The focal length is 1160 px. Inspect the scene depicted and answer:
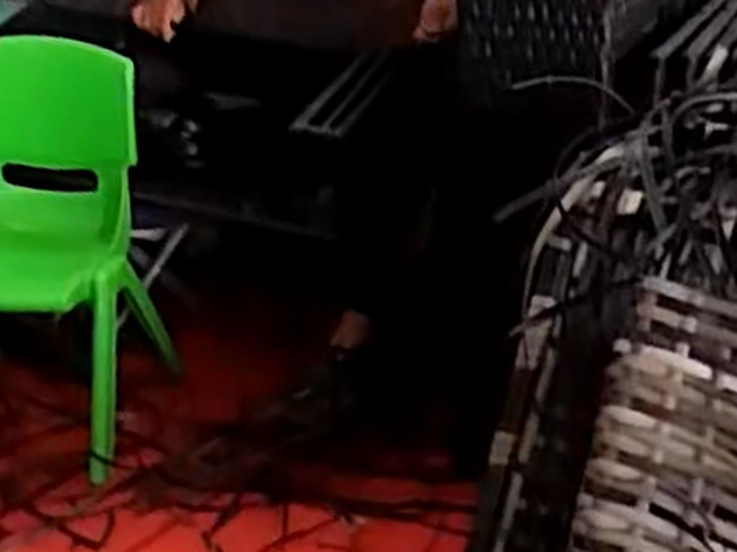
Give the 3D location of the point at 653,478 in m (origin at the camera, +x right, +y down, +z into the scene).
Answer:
(0.189, 0.134, 0.762)

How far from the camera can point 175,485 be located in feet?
4.904

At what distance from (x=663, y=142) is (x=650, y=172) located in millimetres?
25

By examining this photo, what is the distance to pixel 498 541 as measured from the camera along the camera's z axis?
932 mm

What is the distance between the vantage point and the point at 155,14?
1813 millimetres

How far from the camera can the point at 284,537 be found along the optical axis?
4.648 ft

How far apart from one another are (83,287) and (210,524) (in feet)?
1.125

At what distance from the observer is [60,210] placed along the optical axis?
5.443 ft

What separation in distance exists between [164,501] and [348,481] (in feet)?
0.799

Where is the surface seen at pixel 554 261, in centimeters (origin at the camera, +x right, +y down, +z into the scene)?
(15.2, -1.2, 94.7)

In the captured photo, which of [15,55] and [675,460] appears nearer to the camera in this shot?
[675,460]

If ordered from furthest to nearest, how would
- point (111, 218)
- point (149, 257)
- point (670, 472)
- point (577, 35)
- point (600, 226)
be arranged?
1. point (149, 257)
2. point (111, 218)
3. point (577, 35)
4. point (600, 226)
5. point (670, 472)

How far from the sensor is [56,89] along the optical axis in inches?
65.71

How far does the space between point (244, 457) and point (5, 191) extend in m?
0.506

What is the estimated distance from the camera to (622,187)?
890mm

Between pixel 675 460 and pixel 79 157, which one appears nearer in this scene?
pixel 675 460

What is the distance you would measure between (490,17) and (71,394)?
0.835 metres

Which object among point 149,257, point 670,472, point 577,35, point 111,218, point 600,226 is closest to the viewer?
point 670,472

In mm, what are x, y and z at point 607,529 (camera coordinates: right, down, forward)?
(159, 169, 765)

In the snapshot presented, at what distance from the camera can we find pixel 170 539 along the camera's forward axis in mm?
1457

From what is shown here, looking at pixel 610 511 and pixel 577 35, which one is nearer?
pixel 610 511

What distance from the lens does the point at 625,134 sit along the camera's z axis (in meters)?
0.933

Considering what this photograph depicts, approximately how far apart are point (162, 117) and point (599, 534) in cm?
117.6
